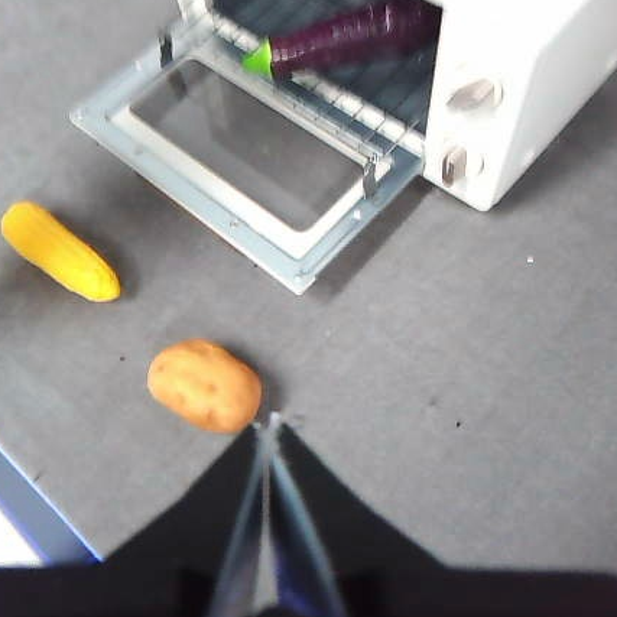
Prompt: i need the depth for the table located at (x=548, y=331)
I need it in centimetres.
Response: 52.3 centimetres

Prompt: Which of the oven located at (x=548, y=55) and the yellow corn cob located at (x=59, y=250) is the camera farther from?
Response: the yellow corn cob

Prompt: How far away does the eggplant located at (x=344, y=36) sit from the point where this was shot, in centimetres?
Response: 52.5 centimetres

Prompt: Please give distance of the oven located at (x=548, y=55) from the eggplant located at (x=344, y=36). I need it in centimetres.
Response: 17.6 centimetres

